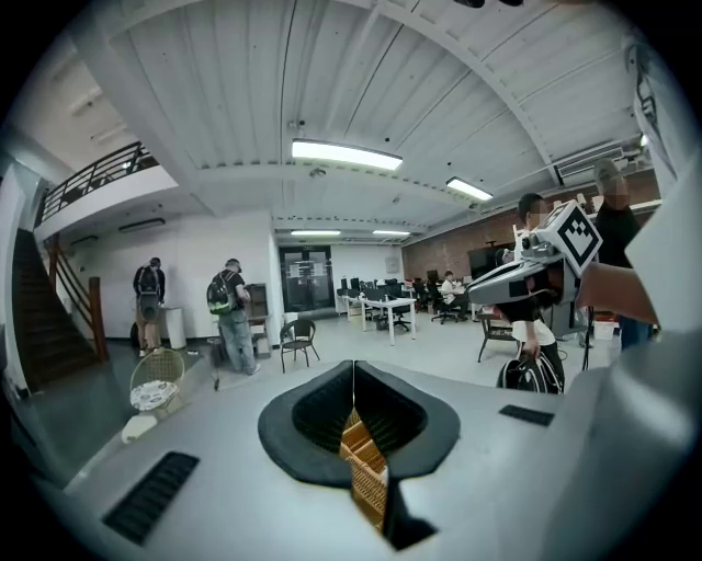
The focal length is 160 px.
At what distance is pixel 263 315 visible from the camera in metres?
2.878

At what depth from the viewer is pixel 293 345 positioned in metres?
2.149

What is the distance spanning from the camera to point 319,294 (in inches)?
225.24

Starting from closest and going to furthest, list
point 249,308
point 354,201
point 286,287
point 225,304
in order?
point 225,304 → point 249,308 → point 354,201 → point 286,287

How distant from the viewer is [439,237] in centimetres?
494.9

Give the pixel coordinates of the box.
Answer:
[361,461]

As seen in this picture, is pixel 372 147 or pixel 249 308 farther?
pixel 249 308

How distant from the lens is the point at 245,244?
289.9 cm

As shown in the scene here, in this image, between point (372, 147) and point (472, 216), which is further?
point (472, 216)

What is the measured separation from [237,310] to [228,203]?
2168 mm

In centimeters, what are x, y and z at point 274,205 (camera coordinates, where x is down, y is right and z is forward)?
(-155.5, -160.9, 310.0)

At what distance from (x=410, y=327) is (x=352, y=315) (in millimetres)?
1762

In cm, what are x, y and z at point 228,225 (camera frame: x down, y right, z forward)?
(-109.9, -247.0, 278.4)

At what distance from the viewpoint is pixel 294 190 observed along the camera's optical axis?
2.676 metres

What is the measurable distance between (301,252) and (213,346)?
3.978m

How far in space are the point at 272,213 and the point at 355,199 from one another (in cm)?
190.9

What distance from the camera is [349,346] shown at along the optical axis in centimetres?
297.6

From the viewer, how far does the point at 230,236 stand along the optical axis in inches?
110.12
